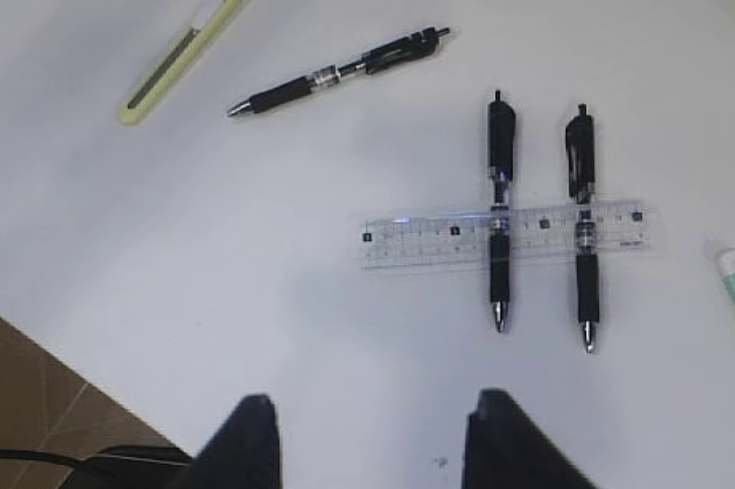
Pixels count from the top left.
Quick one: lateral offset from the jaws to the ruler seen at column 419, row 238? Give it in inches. right: 1.4 inches
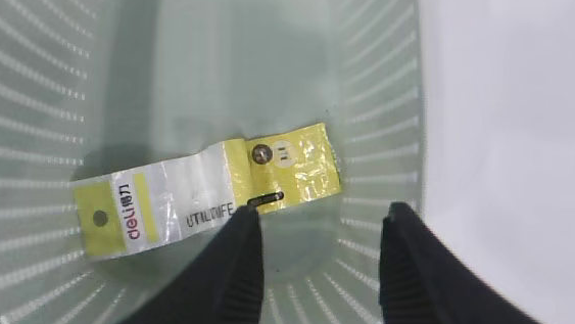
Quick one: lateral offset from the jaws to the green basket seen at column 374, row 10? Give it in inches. right: 1.1 inches
